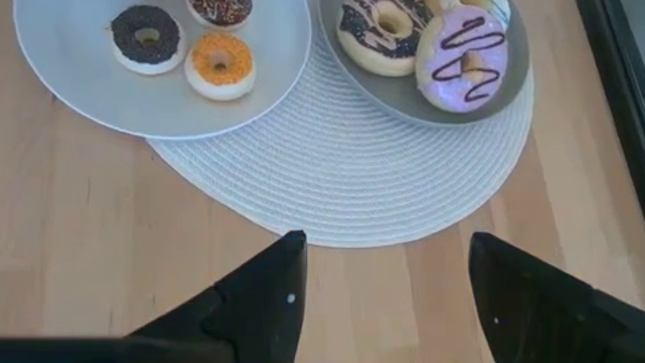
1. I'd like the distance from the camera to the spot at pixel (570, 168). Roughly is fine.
It's about 15 inches away.
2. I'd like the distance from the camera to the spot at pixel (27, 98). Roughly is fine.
It's about 12 inches away.
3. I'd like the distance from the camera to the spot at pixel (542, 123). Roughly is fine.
It's about 15 inches away.
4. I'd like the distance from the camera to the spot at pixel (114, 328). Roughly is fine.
It's about 11 inches away.
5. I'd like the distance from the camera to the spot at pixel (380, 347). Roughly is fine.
It's about 12 inches away.
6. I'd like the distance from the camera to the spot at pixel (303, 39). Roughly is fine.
It's about 13 inches away.
